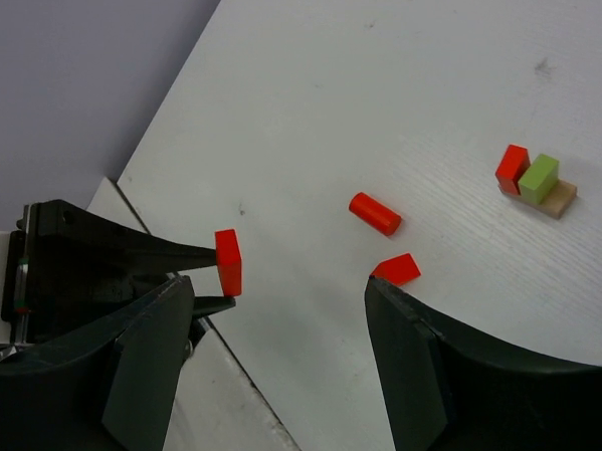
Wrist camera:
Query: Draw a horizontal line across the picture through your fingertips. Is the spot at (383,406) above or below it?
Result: Below.
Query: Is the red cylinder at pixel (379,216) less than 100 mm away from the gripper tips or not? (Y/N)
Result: N.
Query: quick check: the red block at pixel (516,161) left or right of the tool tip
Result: right
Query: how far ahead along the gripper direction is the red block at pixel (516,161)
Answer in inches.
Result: 5.6
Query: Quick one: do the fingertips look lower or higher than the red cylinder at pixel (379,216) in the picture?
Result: Lower.
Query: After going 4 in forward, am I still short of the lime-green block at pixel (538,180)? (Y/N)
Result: Y.
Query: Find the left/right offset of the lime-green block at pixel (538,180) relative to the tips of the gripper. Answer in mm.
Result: 181 to the right
